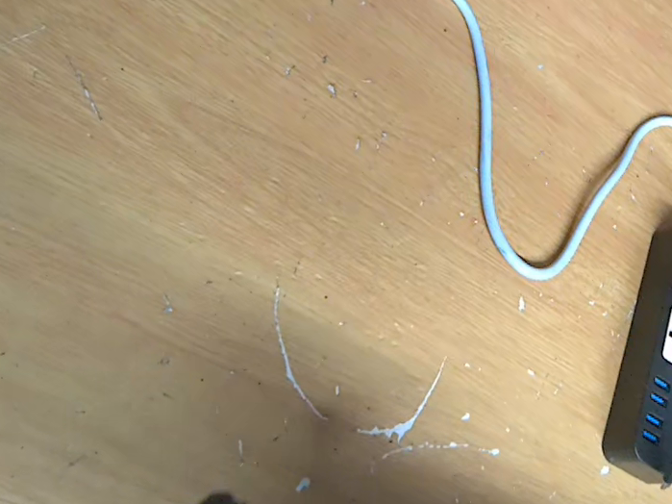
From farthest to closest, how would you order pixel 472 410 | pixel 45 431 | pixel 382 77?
pixel 382 77, pixel 472 410, pixel 45 431

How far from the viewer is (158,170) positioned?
1.174 ft

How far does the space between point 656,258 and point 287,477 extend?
0.869 ft

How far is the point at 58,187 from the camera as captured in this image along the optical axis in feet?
1.13

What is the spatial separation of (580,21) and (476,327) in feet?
0.80

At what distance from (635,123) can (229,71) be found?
292 mm

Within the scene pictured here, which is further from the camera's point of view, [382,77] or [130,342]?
[382,77]

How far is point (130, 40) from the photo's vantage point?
1.205ft

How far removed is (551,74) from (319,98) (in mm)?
173

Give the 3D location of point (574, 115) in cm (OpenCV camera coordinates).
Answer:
(17.0, -9.0, 43.9)

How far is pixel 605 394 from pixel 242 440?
0.704 feet

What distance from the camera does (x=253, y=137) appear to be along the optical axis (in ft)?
1.22

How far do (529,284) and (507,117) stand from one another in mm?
106

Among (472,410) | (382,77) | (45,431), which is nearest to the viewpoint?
(45,431)

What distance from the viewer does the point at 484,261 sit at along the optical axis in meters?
0.40

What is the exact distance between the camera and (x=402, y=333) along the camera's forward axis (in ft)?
1.22

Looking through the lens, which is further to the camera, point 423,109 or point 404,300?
point 423,109

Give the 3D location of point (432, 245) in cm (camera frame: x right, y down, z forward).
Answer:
(5.8, -0.3, 38.8)

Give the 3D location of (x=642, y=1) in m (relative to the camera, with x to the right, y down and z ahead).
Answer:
(0.255, -0.198, 0.488)

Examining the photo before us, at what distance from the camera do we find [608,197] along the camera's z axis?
431 millimetres

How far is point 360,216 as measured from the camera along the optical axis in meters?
0.38

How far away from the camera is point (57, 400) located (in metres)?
0.33
